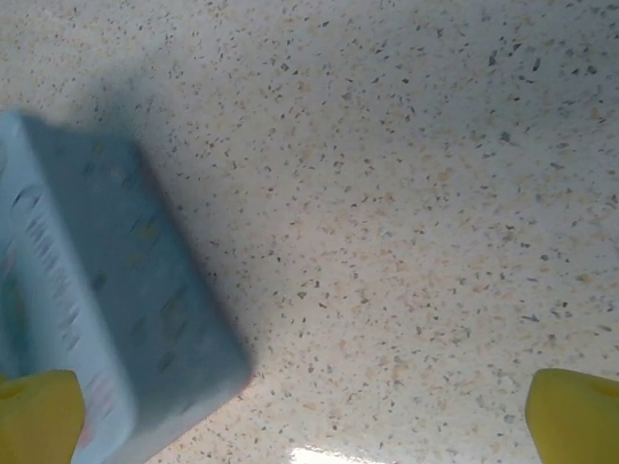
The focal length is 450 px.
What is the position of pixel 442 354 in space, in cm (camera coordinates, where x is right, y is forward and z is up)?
(5.3, 18.0, -4.9)

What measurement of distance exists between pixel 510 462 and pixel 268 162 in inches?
6.46

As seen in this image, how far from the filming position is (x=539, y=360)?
163mm

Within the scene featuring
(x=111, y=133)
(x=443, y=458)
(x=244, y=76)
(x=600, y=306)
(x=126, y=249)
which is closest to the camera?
(x=600, y=306)

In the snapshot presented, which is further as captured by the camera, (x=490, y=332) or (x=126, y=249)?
(x=126, y=249)

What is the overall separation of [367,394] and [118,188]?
16.4 centimetres

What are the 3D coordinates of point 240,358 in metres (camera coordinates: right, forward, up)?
(-0.035, 0.227, -0.064)

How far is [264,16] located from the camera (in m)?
0.232

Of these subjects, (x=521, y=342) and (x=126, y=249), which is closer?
(x=521, y=342)

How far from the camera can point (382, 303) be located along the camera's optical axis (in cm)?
19.3

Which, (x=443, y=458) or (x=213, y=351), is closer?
(x=443, y=458)

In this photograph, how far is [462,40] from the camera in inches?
7.14

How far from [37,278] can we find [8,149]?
0.223ft

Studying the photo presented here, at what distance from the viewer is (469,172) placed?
0.178 meters

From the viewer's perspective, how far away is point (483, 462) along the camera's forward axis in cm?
17.1

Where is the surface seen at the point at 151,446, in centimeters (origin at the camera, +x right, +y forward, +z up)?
(-7.3, 20.5, -9.9)

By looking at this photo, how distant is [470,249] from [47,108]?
0.321 metres

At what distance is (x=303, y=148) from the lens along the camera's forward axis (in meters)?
0.216

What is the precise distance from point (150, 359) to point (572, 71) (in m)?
0.196

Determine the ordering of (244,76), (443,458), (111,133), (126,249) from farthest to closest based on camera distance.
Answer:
(111,133), (244,76), (126,249), (443,458)

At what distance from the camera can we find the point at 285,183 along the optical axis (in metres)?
0.221

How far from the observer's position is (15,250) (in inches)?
8.04

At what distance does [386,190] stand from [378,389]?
0.280 feet
